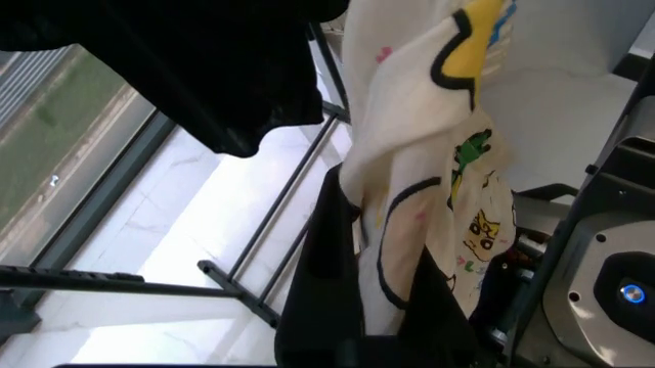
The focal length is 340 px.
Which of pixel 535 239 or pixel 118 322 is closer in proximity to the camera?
pixel 535 239

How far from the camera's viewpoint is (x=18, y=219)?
4.285 feet

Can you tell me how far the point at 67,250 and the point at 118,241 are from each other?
217 millimetres

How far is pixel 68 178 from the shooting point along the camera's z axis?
136.7 cm

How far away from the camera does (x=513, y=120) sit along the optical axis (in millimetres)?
1084

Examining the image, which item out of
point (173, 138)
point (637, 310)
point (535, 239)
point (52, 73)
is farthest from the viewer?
point (173, 138)

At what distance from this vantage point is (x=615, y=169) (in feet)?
1.064

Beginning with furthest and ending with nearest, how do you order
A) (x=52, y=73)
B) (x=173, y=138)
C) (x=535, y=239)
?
1. (x=173, y=138)
2. (x=52, y=73)
3. (x=535, y=239)

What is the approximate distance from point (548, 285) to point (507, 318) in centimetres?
59.2

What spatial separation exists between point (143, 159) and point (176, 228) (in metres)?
0.367

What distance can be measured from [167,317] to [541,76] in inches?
65.60

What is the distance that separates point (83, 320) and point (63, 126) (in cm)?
86.6

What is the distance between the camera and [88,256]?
1560 mm

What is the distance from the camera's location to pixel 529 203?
84.3 centimetres

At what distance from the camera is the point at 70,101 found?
122.9cm

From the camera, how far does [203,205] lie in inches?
58.02

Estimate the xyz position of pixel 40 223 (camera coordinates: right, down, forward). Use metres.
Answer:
(-1.176, 0.151, 1.372)

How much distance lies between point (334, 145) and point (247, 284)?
2.108ft

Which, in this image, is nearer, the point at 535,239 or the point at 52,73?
the point at 535,239

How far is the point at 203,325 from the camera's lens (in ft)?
4.294

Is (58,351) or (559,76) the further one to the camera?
(58,351)

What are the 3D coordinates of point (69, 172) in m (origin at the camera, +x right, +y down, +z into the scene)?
(-1.048, -0.060, 1.358)

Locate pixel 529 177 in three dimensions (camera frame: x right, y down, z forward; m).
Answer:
(0.628, -0.029, 1.016)
